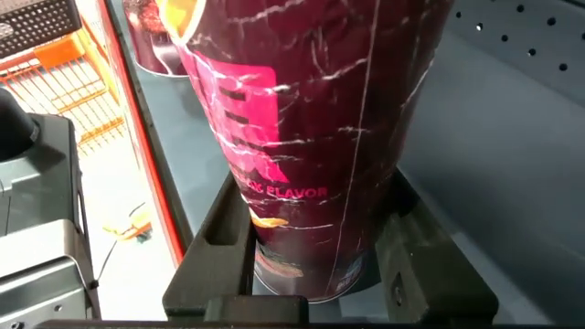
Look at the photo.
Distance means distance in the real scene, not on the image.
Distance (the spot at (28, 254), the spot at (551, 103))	20.2 inches.
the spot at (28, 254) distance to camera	12.6 inches.
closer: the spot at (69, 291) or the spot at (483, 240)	The spot at (483, 240).
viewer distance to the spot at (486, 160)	8.0 inches.
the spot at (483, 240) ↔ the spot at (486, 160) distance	2.4 inches.
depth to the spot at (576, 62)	8.4 inches.
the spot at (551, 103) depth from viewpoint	8.9 inches.
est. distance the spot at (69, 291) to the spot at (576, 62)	20.1 inches.
